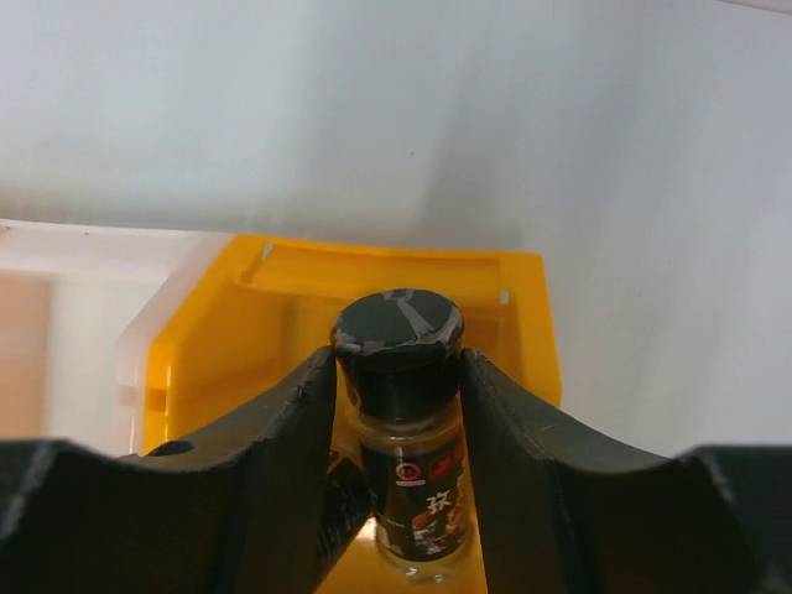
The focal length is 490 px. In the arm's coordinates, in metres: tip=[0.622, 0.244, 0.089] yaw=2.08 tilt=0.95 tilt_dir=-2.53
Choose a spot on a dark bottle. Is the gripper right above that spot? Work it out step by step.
Dark bottle: pixel (397, 339)
Going straight down, the gripper lands at: (397, 355)
Offset right in the image ≈ 0.004 m
Offset up in the image ≈ 0.006 m
Image right, in the arm's axes = (cos(yaw), sin(yaw)) = (cos(2.08), sin(2.08)) = (-0.487, 0.873)
Image up, in the arm's axes = (-sin(yaw), cos(yaw)) = (-0.873, -0.487)
Move = offset right × image right + offset up × image up = 0.004 × (-0.487, 0.873) + 0.006 × (-0.873, -0.487) = (-0.007, 0.001) m
Goal = tip + move = (0.622, 0.244) + (-0.007, 0.001) = (0.615, 0.245) m
Distance to move = √((-0.007)² + 0.001²) = 0.007 m
Lined up (within 0.02 m)? 0.007 < 0.02, so yes
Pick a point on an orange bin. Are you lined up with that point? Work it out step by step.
Orange bin: pixel (267, 300)
Going straight down, the gripper lands at: (397, 355)
Offset right in the image ≈ -0.065 m
Offset up in the image ≈ 0.020 m
Image right, in the arm's axes = (cos(yaw), sin(yaw)) = (cos(2.08), sin(2.08)) = (-0.487, 0.873)
Image up, in the arm's axes = (-sin(yaw), cos(yaw)) = (-0.873, -0.487)
Move = offset right × image right + offset up × image up = -0.065 × (-0.487, 0.873) + 0.020 × (-0.873, -0.487) = (0.014, -0.066) m
Goal = tip + move = (0.622, 0.244) + (0.014, -0.066) = (0.636, 0.178) m
Distance to move = √(0.014² + (-0.066)²) = 0.067 m
Lined up (within 0.02 m)? 0.067 ≥ 0.02, so no
